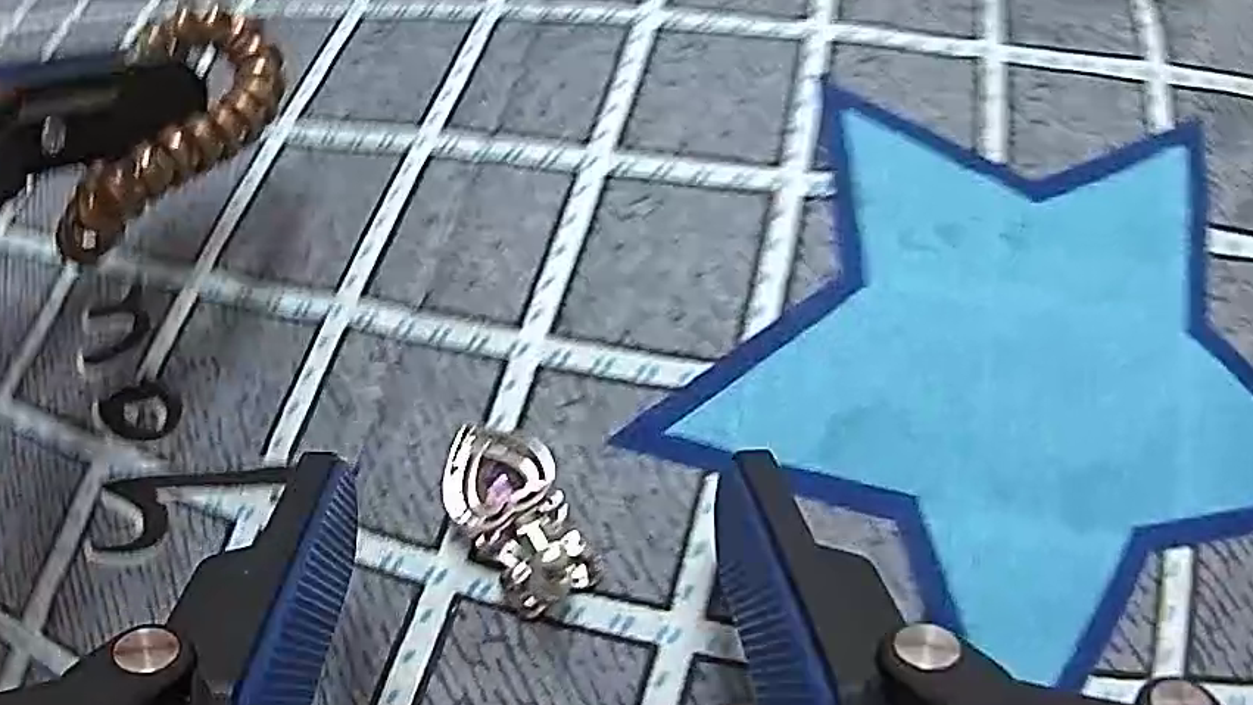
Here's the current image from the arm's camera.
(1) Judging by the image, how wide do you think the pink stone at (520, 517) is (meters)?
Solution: approx. 0.019 m
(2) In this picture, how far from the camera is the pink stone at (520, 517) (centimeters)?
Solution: approx. 14.1 cm
